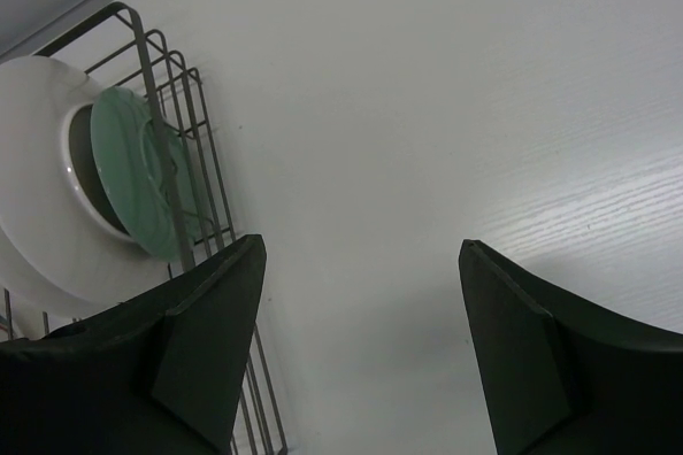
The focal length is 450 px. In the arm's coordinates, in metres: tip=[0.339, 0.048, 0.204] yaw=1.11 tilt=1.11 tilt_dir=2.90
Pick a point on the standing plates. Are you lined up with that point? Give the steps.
Standing plates: at (37, 192)
Spot straight below the gripper: (475, 267)
Error right in the picture ≈ -0.242 m
Error up in the picture ≈ 0.047 m
Picture right, in the arm's axes = (cos(yaw), sin(yaw)) = (cos(1.11), sin(1.11)) = (0.445, 0.896)
Picture up, in the arm's axes = (-sin(yaw), cos(yaw)) = (-0.896, 0.445)
Move = error right × picture right + error up × picture up = -0.242 × (0.445, 0.896) + 0.047 × (-0.896, 0.445) = (-0.150, -0.196) m
New position = tip + move = (0.339, 0.048) + (-0.150, -0.196) = (0.189, -0.148) m
Distance to move = √((-0.150)² + (-0.196)²) = 0.247 m
Lined up (within 0.02 m)? 0.247 ≥ 0.02, so no
